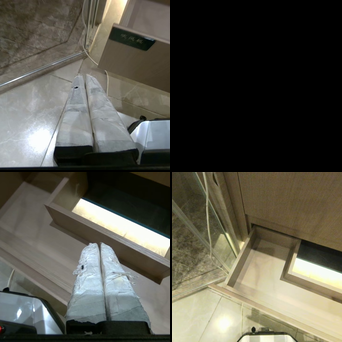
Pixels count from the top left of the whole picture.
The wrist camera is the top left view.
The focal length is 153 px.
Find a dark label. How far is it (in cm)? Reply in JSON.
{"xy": [132, 39], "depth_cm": 34.8}
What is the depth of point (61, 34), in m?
0.803
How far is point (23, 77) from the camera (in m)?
0.731
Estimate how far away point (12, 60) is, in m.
0.765
